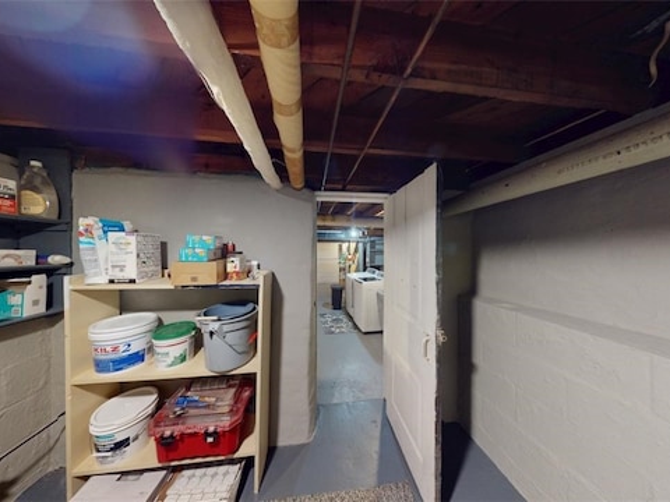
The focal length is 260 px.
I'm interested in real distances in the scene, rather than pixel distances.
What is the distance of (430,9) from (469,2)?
0.33 feet

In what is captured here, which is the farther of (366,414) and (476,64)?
(366,414)

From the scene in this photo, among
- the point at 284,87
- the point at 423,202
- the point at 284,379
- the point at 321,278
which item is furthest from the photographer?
the point at 321,278

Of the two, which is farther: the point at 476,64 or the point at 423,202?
the point at 423,202

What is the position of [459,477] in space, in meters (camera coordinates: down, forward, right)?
(1.34, 1.51, 0.73)

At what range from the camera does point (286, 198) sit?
5.56ft

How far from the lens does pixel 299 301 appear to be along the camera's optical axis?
1728 mm

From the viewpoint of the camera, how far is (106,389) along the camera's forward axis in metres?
1.39

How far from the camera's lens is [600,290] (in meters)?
1.10

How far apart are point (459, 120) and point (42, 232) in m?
2.35

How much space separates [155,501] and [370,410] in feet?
4.74

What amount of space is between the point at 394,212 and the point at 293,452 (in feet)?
5.71

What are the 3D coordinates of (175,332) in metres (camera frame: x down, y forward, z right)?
(0.43, 1.32, -0.83)

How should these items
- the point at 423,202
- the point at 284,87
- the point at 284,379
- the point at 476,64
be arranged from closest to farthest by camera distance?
the point at 284,87
the point at 476,64
the point at 423,202
the point at 284,379

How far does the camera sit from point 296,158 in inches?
42.7

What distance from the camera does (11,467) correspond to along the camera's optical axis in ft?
4.29

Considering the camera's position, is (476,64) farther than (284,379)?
No

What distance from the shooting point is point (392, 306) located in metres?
1.90

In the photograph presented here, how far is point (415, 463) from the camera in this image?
4.71ft

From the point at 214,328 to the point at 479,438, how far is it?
6.14 ft

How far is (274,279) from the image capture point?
5.56ft

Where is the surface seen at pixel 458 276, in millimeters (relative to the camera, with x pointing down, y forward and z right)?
(197, 1921, 918)

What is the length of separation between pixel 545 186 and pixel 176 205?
195 cm
